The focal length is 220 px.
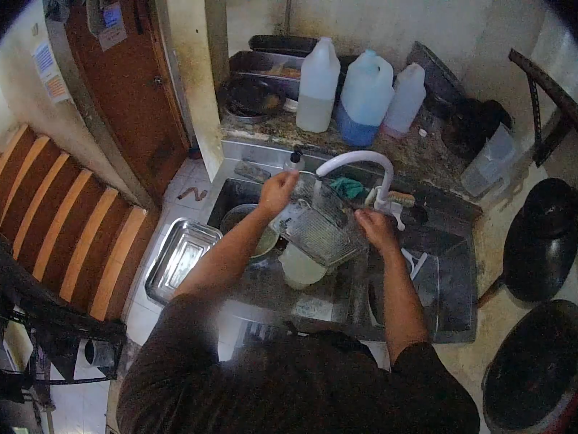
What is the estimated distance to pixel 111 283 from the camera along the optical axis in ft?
3.75

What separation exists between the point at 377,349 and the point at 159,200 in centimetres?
179.2

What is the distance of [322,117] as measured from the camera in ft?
2.15

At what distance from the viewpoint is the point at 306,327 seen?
542 mm

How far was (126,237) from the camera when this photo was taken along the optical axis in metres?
1.34

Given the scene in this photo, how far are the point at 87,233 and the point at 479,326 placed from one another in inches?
91.53

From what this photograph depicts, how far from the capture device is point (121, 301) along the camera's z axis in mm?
1248

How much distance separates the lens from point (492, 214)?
2.168ft

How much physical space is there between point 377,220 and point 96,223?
174.5cm

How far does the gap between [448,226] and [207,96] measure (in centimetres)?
111.3

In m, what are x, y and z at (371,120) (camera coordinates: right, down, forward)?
(0.256, -0.303, 0.611)

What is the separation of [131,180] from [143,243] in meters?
0.55

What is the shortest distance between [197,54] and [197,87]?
0.13m

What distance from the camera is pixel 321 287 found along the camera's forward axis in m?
0.83

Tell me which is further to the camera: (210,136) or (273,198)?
(210,136)

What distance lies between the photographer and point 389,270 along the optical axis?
45.7cm

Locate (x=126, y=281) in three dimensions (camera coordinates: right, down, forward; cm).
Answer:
(-125.7, 48.4, 132.4)

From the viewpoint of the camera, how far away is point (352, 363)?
1.462ft

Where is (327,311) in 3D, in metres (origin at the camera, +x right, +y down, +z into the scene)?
(0.151, 0.373, 0.812)
